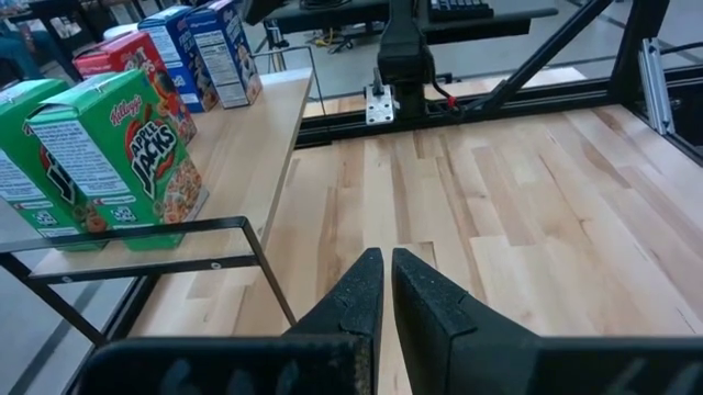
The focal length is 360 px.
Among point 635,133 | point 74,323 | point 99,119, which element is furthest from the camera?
point 635,133

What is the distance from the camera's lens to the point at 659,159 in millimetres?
489

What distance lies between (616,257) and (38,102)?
0.544 m

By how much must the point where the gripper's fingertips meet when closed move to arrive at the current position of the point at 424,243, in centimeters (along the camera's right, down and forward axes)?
(7.7, 3.3, 33.2)

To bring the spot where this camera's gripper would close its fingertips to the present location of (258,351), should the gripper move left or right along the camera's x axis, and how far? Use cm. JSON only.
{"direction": "left", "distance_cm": 2.0}

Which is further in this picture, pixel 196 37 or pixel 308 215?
pixel 308 215

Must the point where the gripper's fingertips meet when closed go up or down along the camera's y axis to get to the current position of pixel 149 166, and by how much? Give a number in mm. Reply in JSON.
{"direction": "up", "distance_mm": 45}

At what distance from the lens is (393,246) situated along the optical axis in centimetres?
44.7

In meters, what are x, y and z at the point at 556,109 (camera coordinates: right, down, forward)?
(0.356, -0.162, 0.623)

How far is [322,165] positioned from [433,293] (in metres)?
0.549

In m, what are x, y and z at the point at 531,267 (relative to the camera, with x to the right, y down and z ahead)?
(0.195, 0.073, 0.391)

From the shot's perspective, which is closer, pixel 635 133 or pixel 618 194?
pixel 618 194

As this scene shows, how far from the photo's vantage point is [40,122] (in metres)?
0.213

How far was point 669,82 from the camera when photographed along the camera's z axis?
0.604 metres

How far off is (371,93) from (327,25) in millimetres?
360

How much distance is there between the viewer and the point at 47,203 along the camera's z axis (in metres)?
0.263

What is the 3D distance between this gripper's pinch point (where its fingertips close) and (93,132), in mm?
212

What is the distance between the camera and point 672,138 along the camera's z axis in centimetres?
51.9

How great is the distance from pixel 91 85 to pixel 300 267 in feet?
0.934

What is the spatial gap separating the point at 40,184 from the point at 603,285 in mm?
501

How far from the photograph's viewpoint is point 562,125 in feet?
1.935

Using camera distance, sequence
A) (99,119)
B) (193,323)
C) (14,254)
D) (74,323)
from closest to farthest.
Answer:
(99,119) < (14,254) < (74,323) < (193,323)

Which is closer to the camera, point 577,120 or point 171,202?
point 171,202

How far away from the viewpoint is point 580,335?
326mm

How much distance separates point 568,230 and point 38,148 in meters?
0.512

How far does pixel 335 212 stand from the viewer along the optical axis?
515 mm

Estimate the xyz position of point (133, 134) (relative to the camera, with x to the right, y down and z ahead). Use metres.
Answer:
(-0.155, -0.047, 0.248)
